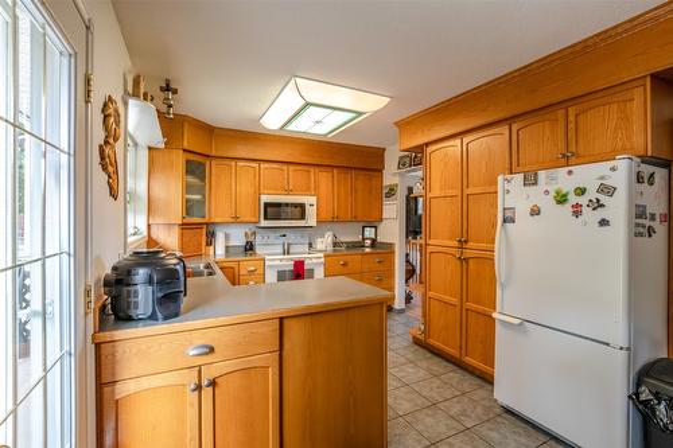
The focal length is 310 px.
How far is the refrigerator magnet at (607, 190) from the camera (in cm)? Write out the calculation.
Endpoints: (597, 187), (614, 192)
True size ≈ 9.6 cm
Size in pixels = √((614 - 597)² + (192 - 187)²) = 18 px
Distance = focal length · true size / size in pixels = 310 · 9.6 / 18 = 165.3 cm
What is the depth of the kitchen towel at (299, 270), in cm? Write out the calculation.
Endpoints: (298, 259), (298, 279)
True size ≈ 25.6 cm
Size in pixels = 279 - 259 = 20 px
Distance = focal length · true size / size in pixels = 310 · 25.6 / 20 = 396.8 cm
